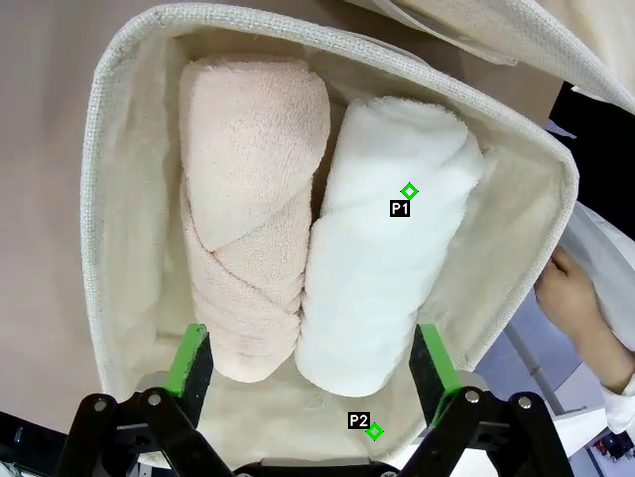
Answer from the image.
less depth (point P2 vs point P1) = point P1
